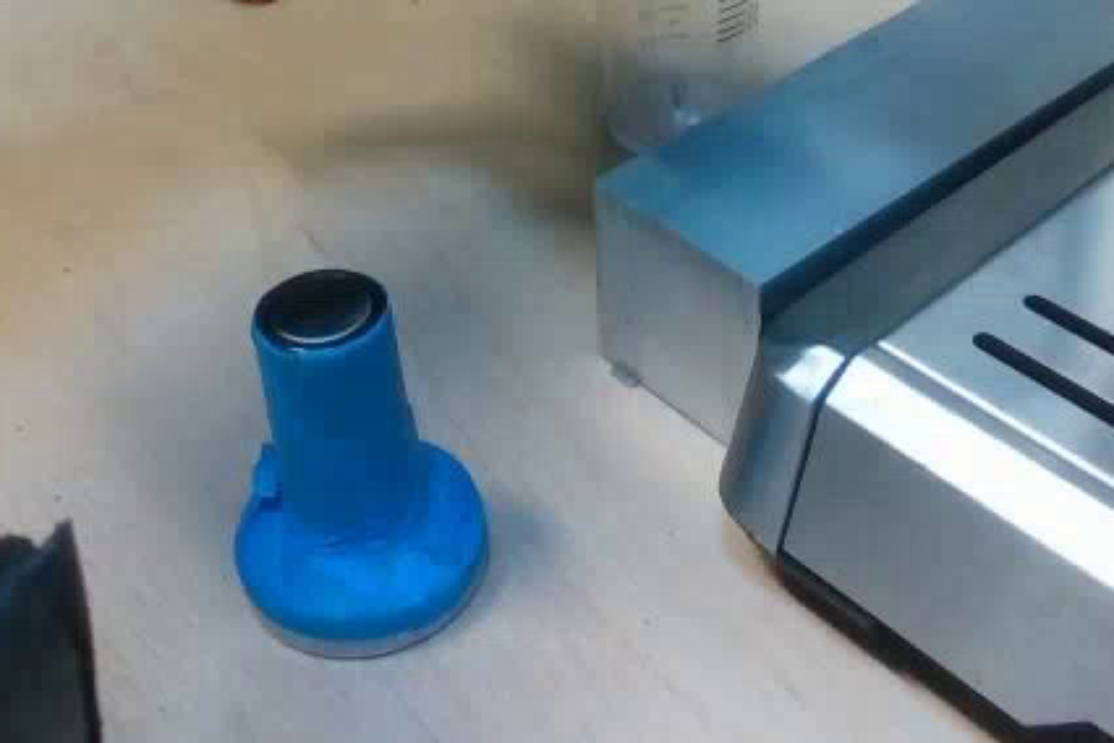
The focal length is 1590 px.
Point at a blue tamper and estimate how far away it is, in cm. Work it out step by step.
Location: (354, 480)
Endpoints: (360, 273), (360, 655)
Size in pixels = 655 − 273 = 382 px
Physical size ≈ 7.5 cm
Depth = focal length × physical size ÷ size in pixels = 1590 × 7.5 ÷ 382 = 31.2 cm
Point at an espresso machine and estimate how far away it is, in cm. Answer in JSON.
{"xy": [945, 231], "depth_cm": 32.5}
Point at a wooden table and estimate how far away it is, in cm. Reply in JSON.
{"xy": [32, 283], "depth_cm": 40.7}
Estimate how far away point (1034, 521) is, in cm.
26.3
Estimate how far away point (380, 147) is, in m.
0.448
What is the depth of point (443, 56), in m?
0.485
